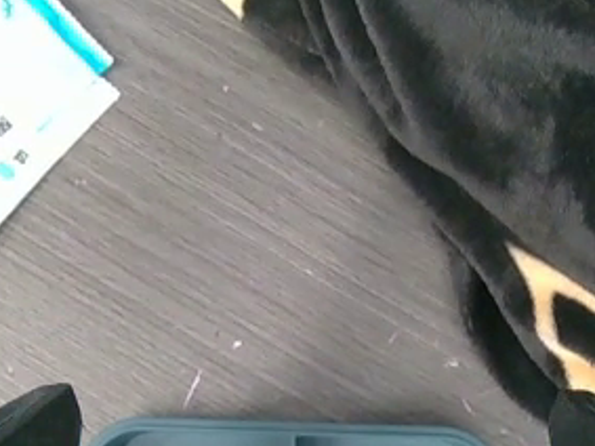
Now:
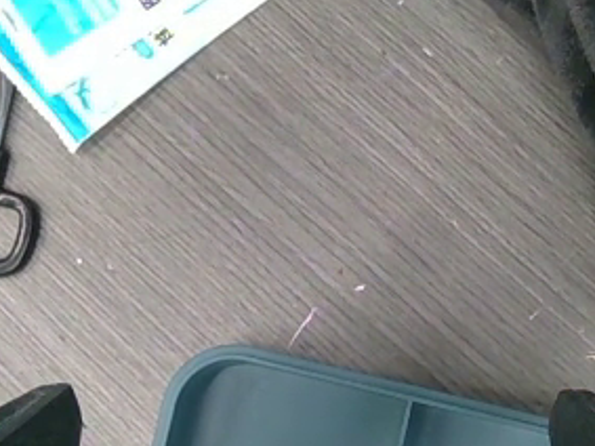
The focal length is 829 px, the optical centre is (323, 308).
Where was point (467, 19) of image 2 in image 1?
[286, 93]
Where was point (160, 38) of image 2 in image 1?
[18, 159]
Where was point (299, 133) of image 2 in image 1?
[158, 219]
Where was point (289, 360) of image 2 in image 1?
[186, 421]
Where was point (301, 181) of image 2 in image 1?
[168, 261]
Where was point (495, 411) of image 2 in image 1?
[369, 429]
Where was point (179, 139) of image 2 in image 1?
[52, 244]
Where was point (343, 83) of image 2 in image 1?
[188, 167]
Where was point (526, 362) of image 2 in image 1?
[394, 380]
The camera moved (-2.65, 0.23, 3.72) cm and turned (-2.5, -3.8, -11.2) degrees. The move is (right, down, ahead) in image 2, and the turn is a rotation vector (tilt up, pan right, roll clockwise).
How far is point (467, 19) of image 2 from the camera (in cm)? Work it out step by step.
Same point in image 1: (286, 93)
Lens distortion: small
Corrected for the turn = (286, 93) rotated by (2.5, 3.8, 11.2) degrees = (387, 56)
Parallax in x = 387 - 467 = -80 px
Pixels from centre = 387 - 323 = 64 px
Depth = (focal length * move right - pixels from centre * move ahead) / parallax = (829 * (-2.65) - 64 * 3.72) / (-80) = (-2196.85 - 238.08) / (-80) = -2434.93 / (-80) = 30.4 cm
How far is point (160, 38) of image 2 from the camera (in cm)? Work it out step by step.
Same point in image 1: (18, 159)
Lens distortion: small
Corrected for the turn = (18, 159) rotated by (2.5, 3.8, 11.2) degrees = (113, 74)
Parallax in x = 113 - 160 = -47 px
Pixels from centre = 113 - 323 = -210 px
Depth = (focal length * move right - pixels from centre * move ahead) / parallax = (829 * (-2.65) - (-210) * 3.72) / (-47) = (-2196.85 - (-781.2)) / (-47) = -1415.65 / (-47) = 30.1 cm
